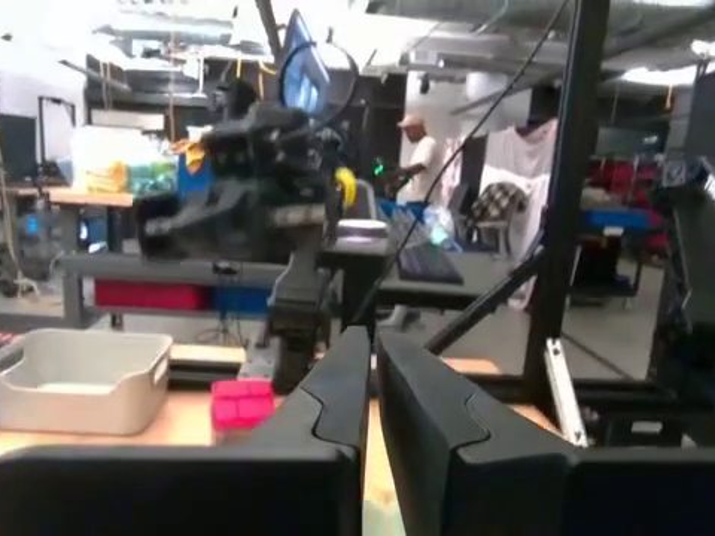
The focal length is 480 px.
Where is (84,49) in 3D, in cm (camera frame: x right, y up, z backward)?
(-265.2, 211.8, -450.2)

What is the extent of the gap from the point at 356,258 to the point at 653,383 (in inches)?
24.94

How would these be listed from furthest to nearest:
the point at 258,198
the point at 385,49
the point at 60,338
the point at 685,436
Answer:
the point at 385,49 > the point at 685,436 > the point at 60,338 > the point at 258,198

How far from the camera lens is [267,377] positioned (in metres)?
0.692

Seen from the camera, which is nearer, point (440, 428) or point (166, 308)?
point (440, 428)

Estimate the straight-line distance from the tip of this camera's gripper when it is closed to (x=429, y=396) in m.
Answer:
0.037

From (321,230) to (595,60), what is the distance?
1.587ft

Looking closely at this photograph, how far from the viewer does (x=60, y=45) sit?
14.569ft

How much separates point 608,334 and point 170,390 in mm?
3844

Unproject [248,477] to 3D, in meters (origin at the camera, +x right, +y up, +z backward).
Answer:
(-0.008, -0.015, -0.035)

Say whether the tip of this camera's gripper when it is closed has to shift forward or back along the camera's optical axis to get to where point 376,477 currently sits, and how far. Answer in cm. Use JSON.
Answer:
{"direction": "forward", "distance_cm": 41.3}

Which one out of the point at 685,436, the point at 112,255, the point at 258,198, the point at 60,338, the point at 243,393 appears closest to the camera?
the point at 258,198

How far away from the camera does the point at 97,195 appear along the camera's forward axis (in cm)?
205.6

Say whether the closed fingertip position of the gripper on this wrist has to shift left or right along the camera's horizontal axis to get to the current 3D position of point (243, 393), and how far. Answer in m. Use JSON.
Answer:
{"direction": "left", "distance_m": 0.126}

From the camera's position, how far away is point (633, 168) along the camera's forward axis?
17.054 ft

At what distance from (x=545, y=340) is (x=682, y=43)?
4.746 m

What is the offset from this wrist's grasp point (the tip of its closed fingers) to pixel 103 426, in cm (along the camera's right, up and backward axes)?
(-30.0, -16.5, -43.1)

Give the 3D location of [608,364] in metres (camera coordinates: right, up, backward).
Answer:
(1.560, -0.601, -3.094)

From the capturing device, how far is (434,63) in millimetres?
4805

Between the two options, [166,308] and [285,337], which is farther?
[166,308]

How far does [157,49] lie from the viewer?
15.138 feet

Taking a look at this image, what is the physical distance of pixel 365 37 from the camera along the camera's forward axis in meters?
4.479

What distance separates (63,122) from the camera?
4531 millimetres

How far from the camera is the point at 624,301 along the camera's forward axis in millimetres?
4798

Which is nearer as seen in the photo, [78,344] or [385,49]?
[78,344]

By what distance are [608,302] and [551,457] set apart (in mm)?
5227

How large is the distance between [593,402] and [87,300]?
2324 millimetres
